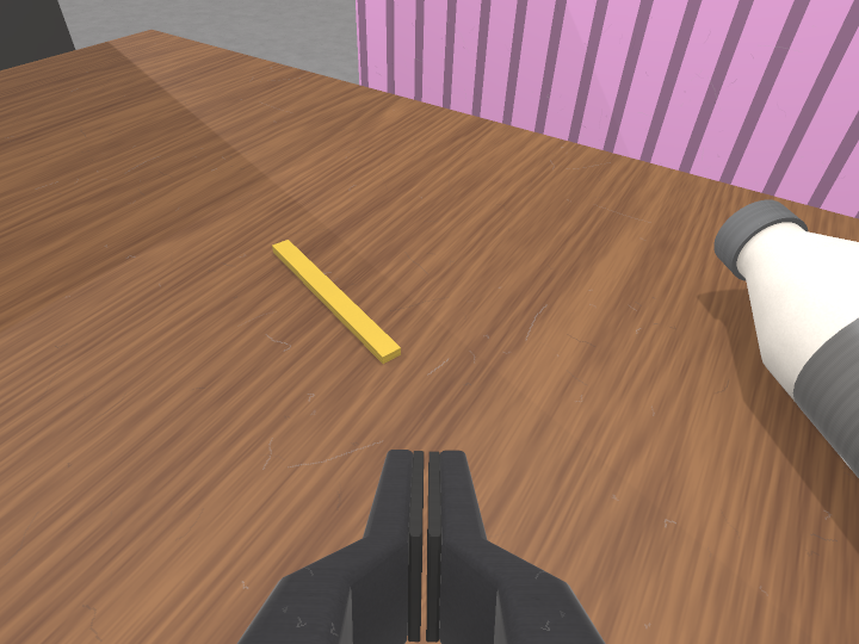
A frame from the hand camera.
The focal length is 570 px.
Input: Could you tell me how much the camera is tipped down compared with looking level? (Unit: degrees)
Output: 42
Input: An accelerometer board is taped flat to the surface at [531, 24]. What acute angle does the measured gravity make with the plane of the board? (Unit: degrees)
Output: 0
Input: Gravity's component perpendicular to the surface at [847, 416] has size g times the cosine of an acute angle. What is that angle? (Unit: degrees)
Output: 88
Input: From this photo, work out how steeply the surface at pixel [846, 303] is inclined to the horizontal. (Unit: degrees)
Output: 45
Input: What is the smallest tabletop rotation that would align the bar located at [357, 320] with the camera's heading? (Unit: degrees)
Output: 40
